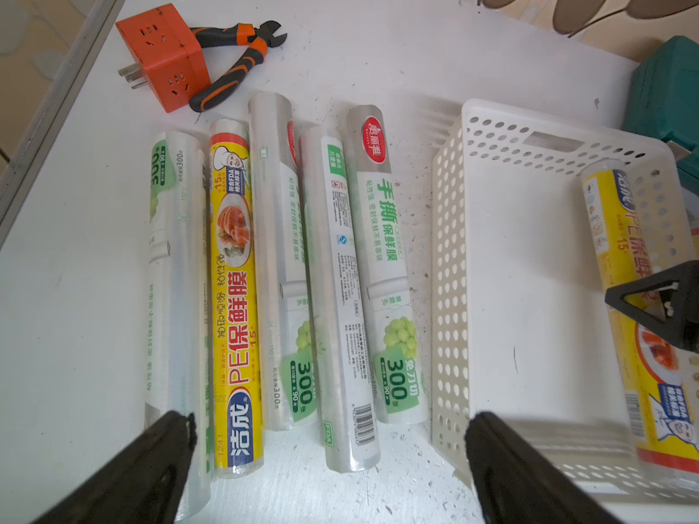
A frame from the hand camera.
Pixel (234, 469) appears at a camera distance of two hundred twenty-five millimetres.
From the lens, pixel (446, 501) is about two hundred ninety-one millimetres away.
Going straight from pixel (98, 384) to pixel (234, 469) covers one hundred forty-four millimetres.
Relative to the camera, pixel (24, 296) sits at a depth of two hundred forty-eight millimetres.
